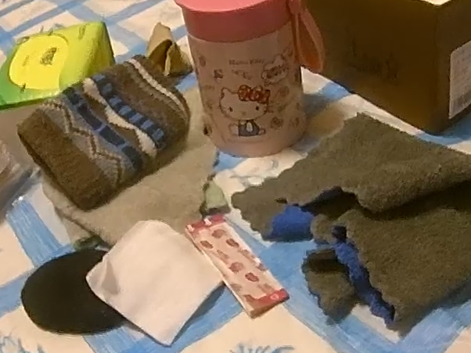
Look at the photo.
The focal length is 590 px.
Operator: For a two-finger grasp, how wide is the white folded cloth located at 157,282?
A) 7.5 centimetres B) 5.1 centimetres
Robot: A
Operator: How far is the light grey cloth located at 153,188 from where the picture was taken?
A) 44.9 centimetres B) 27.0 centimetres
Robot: A
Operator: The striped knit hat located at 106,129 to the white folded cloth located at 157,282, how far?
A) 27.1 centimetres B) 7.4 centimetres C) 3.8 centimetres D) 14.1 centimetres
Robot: D
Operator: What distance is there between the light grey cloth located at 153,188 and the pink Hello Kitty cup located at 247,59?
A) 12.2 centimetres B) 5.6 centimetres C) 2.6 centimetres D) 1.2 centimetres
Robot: A
